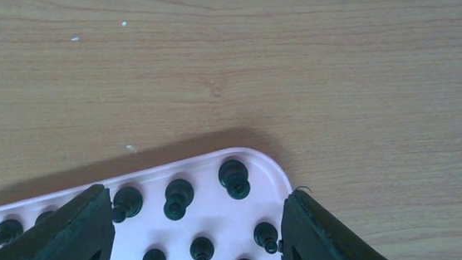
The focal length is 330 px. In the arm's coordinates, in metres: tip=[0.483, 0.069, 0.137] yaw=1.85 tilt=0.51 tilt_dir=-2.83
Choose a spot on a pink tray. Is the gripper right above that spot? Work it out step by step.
Pink tray: pixel (218, 217)
Where the gripper would land: (205, 154)
Offset right in the image ≈ 0.010 m
Offset up in the image ≈ -0.042 m
Image right, in the arm's axes = (cos(yaw), sin(yaw)) = (cos(1.85), sin(1.85)) = (-0.276, 0.961)
Image up, in the arm's axes = (-sin(yaw), cos(yaw)) = (-0.961, -0.276)
Move = offset right · image right + offset up · image up = 0.010 · (-0.276, 0.961) + (-0.042) · (-0.961, -0.276) = (0.038, 0.021) m
Goal = tip + move = (0.483, 0.069) + (0.038, 0.021) = (0.521, 0.090) m
Length of the move = √(0.038² + 0.021²) = 0.043 m
Lined up (within 0.02 m)? 0.043 ≥ 0.02, so no
